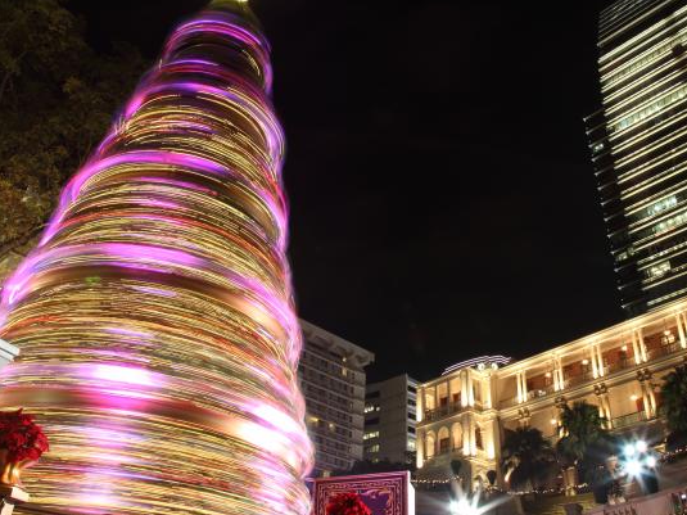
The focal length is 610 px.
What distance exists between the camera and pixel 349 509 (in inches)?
143

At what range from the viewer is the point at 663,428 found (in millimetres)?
42298

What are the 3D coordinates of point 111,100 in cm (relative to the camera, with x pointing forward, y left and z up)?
(1283, 477, 324)

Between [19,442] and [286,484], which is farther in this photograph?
[286,484]

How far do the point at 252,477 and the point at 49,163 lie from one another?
1043 centimetres

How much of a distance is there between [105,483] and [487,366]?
2352 inches

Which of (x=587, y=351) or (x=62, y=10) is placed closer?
(x=62, y=10)

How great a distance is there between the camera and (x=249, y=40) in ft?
21.9

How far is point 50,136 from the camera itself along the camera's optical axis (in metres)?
12.4

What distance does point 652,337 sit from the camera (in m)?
50.3

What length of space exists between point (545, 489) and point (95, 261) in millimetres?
38655

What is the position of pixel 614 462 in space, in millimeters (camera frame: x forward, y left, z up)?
(28882, -13127, -9945)

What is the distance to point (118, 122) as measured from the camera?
5939mm

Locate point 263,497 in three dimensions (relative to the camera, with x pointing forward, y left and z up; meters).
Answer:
(3.73, 0.47, -1.43)

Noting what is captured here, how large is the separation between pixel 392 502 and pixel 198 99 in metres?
4.89

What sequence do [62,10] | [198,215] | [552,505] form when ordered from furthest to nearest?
1. [552,505]
2. [62,10]
3. [198,215]

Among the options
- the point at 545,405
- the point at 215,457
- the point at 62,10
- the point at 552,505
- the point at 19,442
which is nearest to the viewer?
the point at 19,442

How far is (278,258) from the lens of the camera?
502 cm

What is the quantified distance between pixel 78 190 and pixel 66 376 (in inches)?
87.2

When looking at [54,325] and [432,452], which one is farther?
[432,452]

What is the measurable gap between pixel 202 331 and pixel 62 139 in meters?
11.0

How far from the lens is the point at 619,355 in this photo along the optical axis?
51.8 meters

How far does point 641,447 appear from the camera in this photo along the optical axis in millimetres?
29307
